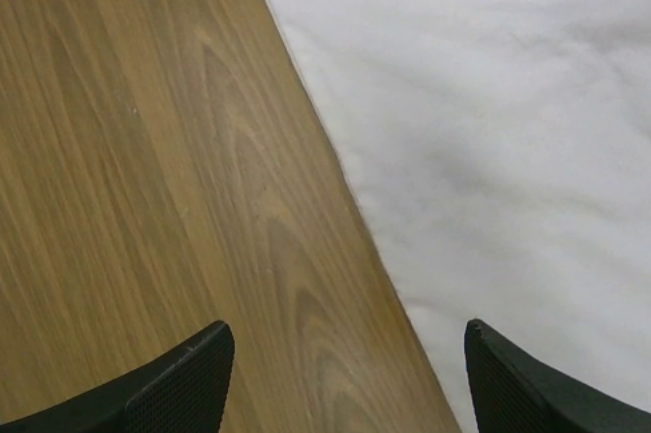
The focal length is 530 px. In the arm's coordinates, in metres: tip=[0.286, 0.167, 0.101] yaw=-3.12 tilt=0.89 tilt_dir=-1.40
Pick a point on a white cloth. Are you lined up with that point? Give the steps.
White cloth: pixel (554, 115)
Going straight down, the gripper lands at: (389, 308)
Error right in the picture ≈ 0.072 m
Error up in the picture ≈ 0.081 m
Picture right, in the arm's axes = (cos(yaw), sin(yaw)) = (cos(-3.12), sin(-3.12)) = (-1.000, -0.022)
Picture up, in the arm's axes = (-sin(yaw), cos(yaw)) = (0.022, -1.000)
Move = error right × picture right + error up × picture up = 0.072 × (-1.000, -0.022) + 0.081 × (0.022, -1.000) = (-0.070, -0.083) m
New position = tip + move = (0.286, 0.167) + (-0.070, -0.083) = (0.216, 0.084) m
Length of the move = √((-0.070)² + (-0.083)²) = 0.109 m
Lined up (within 0.02 m)? 0.109 ≥ 0.02, so no
